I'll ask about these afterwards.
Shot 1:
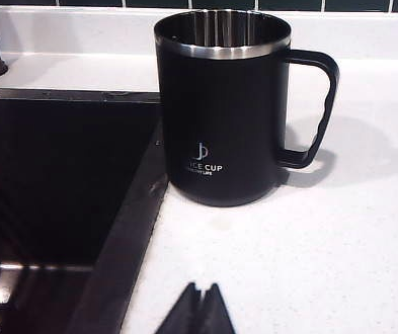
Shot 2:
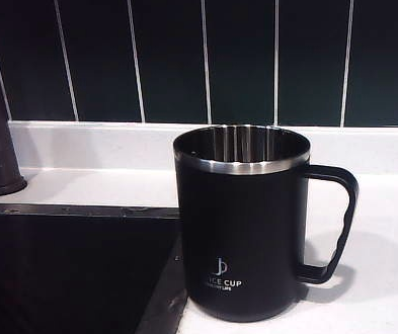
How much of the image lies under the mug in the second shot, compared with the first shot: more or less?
less
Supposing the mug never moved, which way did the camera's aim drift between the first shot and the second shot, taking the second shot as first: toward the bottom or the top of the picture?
the bottom
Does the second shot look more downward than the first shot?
no
